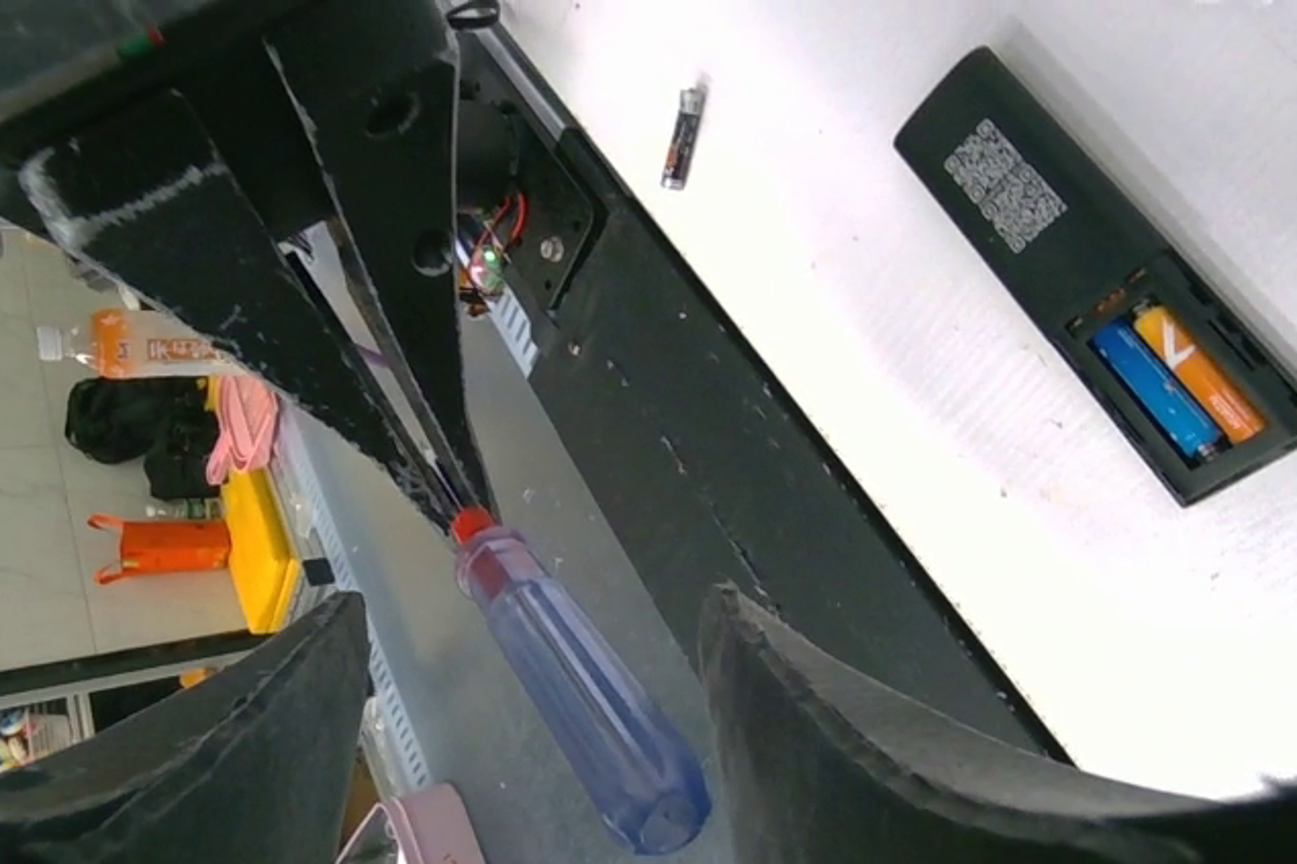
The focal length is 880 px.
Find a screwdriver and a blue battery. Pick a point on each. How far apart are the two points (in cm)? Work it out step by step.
Screwdriver: pixel (628, 754), depth ~ 11.4 cm
Blue battery: pixel (1122, 348), depth ~ 25.0 cm
Gap in the image plane ~ 17.2 cm
Depth gap = 25.0 - 11.4 = 13.6 cm
Straight-line distance = sqrt(gap in the image plane**2 + depth gap**2) = sqrt(17.2**2 + 13.6**2) = 21.9 cm
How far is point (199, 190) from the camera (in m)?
0.107
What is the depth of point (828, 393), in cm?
35.1
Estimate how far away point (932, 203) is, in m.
0.306
